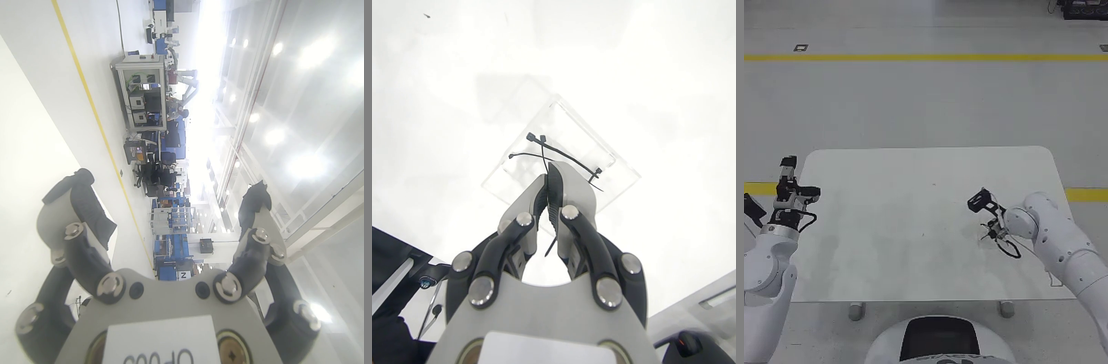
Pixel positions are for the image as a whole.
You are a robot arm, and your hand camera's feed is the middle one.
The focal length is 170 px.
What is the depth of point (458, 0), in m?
0.126
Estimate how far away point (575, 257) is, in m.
0.079
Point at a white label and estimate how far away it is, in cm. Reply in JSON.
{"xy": [541, 356], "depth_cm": 4.3}
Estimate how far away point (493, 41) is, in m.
0.135
